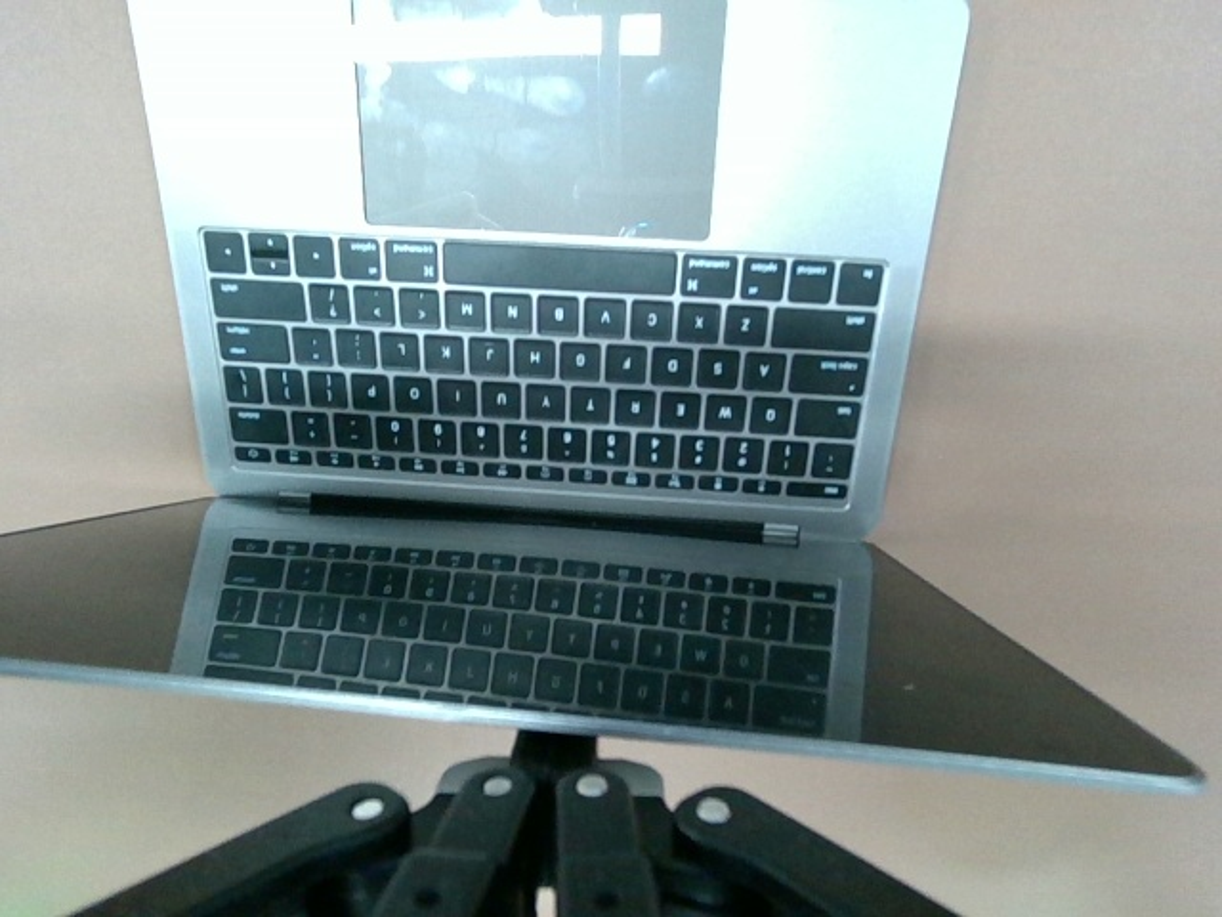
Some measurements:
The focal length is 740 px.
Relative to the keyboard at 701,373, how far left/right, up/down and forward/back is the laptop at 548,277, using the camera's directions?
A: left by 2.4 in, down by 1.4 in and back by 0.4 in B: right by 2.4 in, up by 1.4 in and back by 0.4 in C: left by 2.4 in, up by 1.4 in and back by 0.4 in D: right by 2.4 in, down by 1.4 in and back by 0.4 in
C
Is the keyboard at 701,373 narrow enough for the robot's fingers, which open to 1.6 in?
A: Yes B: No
B
